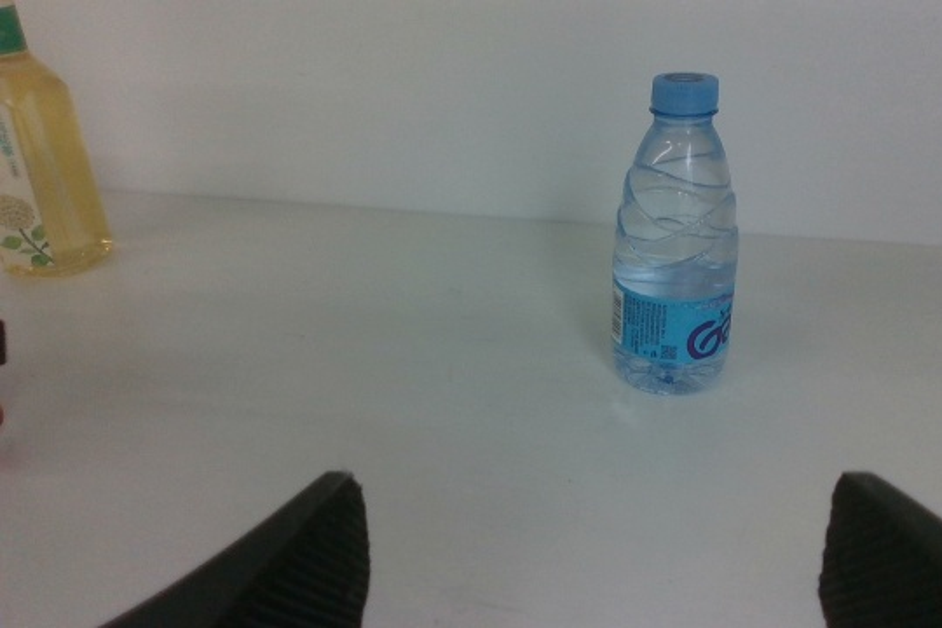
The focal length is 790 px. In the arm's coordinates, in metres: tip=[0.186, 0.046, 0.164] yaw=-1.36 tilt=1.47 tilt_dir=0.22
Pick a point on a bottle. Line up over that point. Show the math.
Bottle: at (675, 215)
Spot straight below the gripper: below the image
Error right in the image ≈ 0.048 m
Error up in the image ≈ 0.270 m
Image right, in the arm's axes = (cos(yaw), sin(yaw)) = (cos(-1.36), sin(-1.36)) = (0.209, -0.978)
Image up, in the arm's axes = (-sin(yaw), cos(yaw)) = (0.978, 0.209)
Move = error right × image right + error up × image up = 0.048 × (0.209, -0.978) + 0.270 × (0.978, 0.209) = (0.274, 0.009) m
Target = tip + move = (0.186, 0.046) + (0.274, 0.009) = (0.460, 0.055) m
Distance to move = √(0.274² + 0.009²) = 0.274 m
Lined up before moving (within 0.02 m)? 0.274 ≥ 0.02, so no
